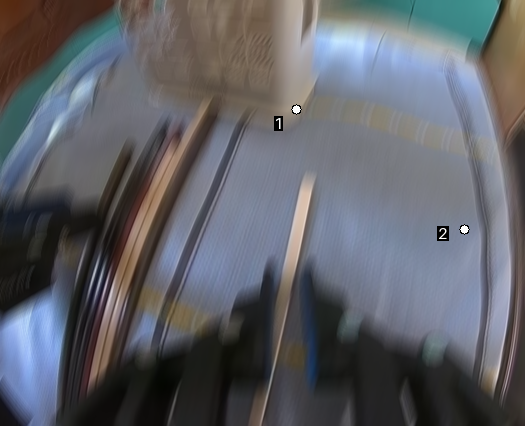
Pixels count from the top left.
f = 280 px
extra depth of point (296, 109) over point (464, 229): 5.1cm
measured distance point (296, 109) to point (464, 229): 13.7cm
